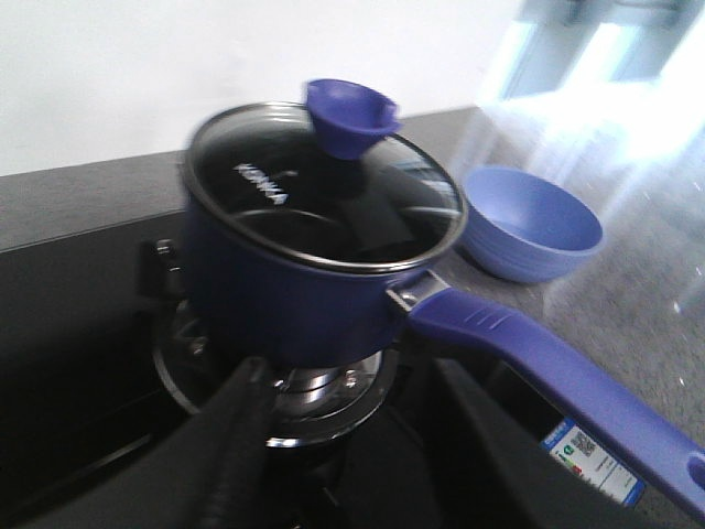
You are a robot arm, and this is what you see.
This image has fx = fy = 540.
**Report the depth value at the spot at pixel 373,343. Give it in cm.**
Around 30.6 cm.

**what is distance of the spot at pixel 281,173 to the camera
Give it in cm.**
The camera is 29.6 cm from the spot at pixel 281,173.

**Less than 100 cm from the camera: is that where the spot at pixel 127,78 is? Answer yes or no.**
Yes.

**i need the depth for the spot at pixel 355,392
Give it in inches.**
I'd estimate 14.3 in.

